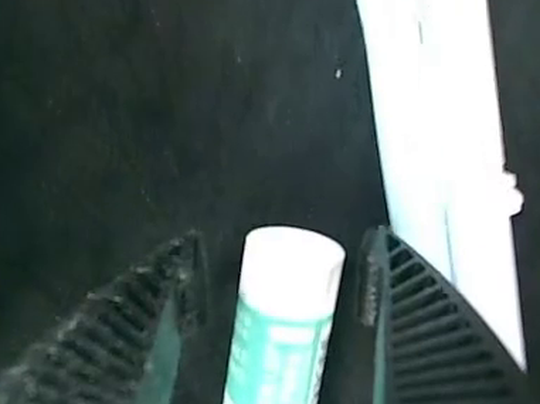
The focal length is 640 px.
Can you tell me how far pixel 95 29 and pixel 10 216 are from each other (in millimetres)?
45

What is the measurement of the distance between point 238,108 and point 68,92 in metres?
0.04

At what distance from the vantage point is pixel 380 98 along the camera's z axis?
0.13 metres

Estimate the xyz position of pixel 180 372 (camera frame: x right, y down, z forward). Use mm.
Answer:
(-21, 39, 149)

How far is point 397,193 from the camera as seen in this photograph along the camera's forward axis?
0.13 metres

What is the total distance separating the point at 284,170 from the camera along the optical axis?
0.14m

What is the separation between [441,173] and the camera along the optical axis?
5.11 inches

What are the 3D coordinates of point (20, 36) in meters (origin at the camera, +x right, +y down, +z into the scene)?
(-0.052, -0.035, 0.132)

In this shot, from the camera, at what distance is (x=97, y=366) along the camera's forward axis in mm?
97

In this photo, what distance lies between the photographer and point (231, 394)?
13.5 cm

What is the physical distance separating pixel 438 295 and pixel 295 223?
39mm

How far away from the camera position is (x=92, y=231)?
14.2cm

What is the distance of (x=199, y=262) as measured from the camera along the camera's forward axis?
0.431 feet

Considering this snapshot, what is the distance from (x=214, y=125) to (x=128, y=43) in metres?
0.03

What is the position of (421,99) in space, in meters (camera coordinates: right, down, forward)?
(0.030, -0.020, 0.127)

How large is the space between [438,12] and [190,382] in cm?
9.7

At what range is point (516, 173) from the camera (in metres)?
0.14

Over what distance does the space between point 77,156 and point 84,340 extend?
5.0cm
